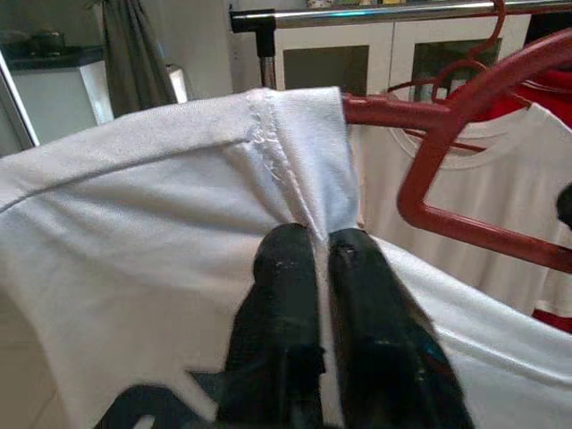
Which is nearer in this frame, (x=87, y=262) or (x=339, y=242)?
(x=339, y=242)

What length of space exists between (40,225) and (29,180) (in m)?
0.02

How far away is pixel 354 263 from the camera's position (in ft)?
0.25

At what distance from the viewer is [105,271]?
0.414ft

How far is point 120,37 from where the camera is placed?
1109 millimetres

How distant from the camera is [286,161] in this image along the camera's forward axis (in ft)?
0.32

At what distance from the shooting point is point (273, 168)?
0.10 meters

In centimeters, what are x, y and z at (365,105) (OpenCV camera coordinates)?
(2.1, -3.1, 10.2)

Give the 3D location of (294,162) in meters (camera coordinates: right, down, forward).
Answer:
(0.001, -0.014, 0.096)

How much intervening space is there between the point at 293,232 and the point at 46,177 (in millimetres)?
85

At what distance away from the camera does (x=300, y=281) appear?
7.0cm

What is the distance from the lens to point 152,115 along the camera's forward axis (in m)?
0.11

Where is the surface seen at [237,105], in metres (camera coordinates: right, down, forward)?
(-0.015, -0.030, 0.099)

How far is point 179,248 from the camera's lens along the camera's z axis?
0.12 m

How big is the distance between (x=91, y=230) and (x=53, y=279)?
2.8cm

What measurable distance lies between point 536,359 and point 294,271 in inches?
4.40

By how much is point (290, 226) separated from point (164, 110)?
0.175 ft

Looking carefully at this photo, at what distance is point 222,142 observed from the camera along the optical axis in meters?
0.10

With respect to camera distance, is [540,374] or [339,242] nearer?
[339,242]
